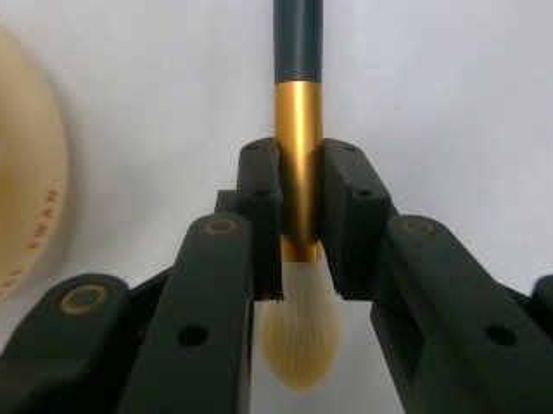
What's the depth of the gold ferrule near (298, 137) in this frame? No need to be exact. Tell me briefly. Maybe 4 in.
Do you think the surface at (90, 106) or the surface at (429, 356) is closer to the camera? Tell me briefly. The surface at (429, 356) is closer.
Which one's further back, the surface at (313, 133) or the surface at (99, 294)? Tell me briefly. The surface at (313, 133) lies farther out.
If I'm looking through this camera, how far away is the pale bristles near (301, 337)? No need to be exact. Tell me briefly. It's roughly 4 in from the lens.
What's the depth to the surface at (235, 223)? No need to be exact. Tell me briefly. 3 in from the camera.
What depth would a depth sensor at the camera report for the surface at (282, 375)? No need to be exact. Tell me briefly. The depth is 4 in.
